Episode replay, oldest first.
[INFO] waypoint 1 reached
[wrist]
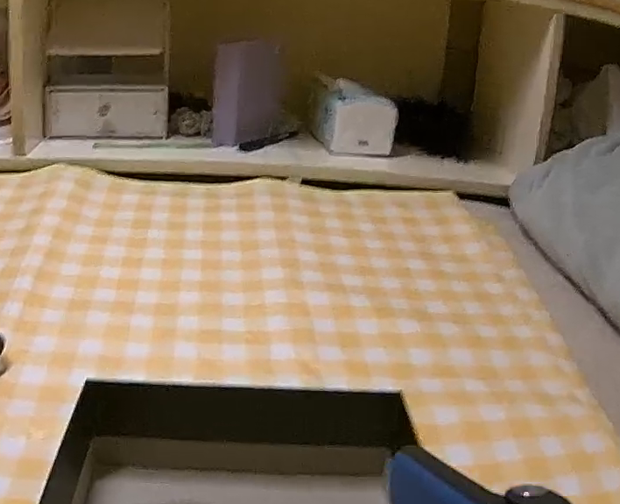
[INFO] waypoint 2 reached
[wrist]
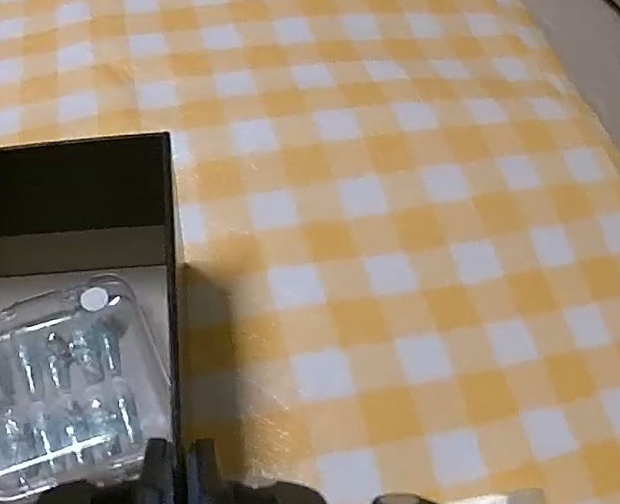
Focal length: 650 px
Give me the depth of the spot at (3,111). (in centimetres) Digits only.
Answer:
28.9
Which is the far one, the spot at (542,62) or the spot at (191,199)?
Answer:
spot at (542,62)
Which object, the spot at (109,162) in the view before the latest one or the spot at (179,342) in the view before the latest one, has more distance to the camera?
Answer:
spot at (109,162) in the view before the latest one
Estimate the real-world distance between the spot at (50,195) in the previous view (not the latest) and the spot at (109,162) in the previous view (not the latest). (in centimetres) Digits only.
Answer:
11.7
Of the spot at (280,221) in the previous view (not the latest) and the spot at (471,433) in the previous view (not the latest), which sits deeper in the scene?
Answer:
spot at (280,221) in the previous view (not the latest)
